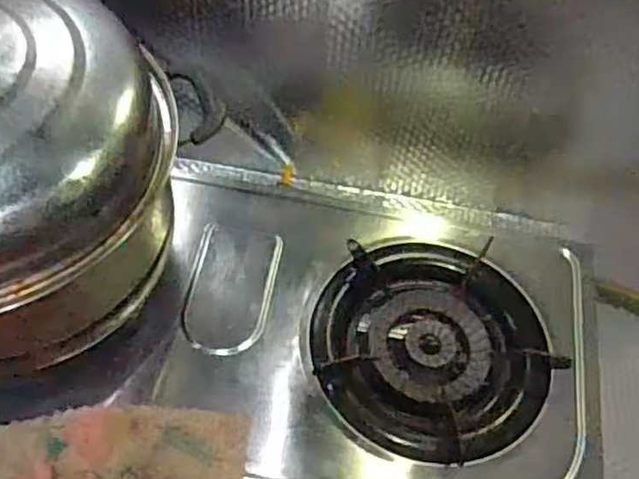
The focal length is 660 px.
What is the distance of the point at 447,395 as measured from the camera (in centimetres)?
60.0

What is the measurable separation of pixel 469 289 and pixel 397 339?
0.094 metres

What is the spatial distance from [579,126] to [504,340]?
390 millimetres

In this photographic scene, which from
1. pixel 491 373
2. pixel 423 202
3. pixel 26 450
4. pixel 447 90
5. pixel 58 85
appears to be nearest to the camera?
pixel 58 85

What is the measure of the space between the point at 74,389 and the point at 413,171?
0.488 meters

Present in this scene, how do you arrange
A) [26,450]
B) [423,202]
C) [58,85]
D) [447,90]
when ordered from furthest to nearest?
[447,90] > [423,202] > [26,450] > [58,85]

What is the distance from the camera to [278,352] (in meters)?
0.605

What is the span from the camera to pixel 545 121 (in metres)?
0.906

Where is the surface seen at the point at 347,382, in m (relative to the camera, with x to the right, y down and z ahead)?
(0.026, 0.133, 0.605)

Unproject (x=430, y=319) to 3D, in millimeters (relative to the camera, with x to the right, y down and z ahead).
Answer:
(108, 79, 645)

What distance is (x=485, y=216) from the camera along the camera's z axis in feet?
2.749

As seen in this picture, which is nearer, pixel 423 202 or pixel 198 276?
pixel 198 276

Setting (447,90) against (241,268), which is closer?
(241,268)

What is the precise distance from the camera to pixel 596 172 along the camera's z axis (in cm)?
91.5

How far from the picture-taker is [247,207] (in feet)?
2.319

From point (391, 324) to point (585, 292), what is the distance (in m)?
0.201

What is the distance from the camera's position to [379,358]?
616 millimetres

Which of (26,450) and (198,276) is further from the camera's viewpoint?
(198,276)

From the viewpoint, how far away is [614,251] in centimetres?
95.1

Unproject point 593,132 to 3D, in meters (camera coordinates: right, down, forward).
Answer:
(0.357, -0.138, 0.888)

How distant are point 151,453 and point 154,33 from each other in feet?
1.736

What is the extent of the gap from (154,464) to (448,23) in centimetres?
67.1

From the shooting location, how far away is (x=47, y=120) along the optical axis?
41.9 cm
